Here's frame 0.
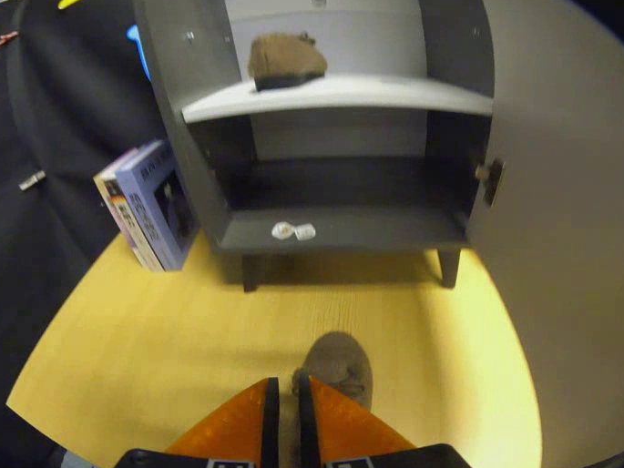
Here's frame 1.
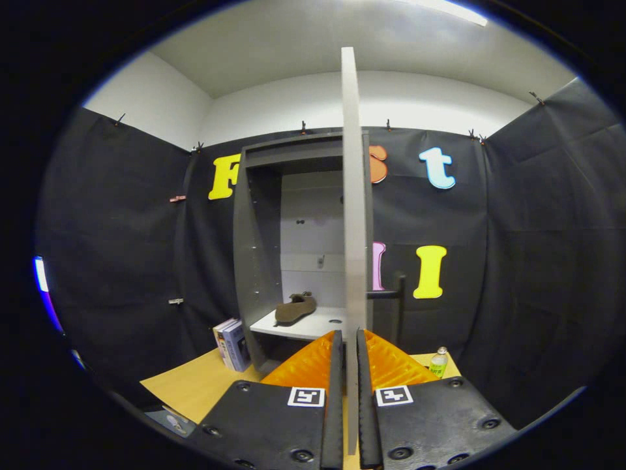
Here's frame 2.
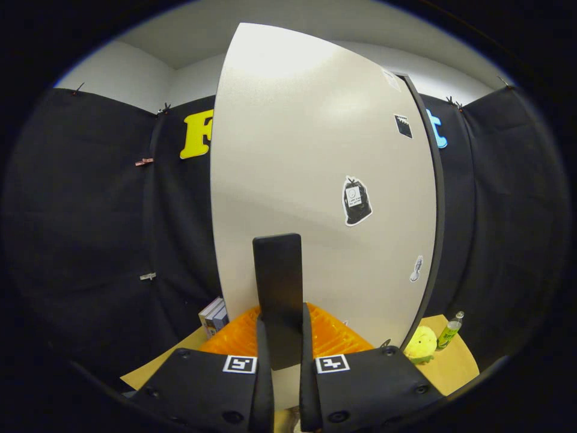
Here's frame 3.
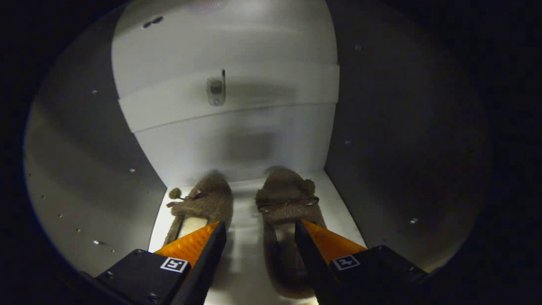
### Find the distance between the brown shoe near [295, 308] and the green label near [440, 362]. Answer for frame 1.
about 51.0 cm

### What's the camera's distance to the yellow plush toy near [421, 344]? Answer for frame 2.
about 36.4 cm

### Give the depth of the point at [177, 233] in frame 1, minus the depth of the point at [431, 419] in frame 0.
83.0 cm

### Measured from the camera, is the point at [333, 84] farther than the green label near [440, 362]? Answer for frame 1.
yes

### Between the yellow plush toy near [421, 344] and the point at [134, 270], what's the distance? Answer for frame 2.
about 121.8 cm

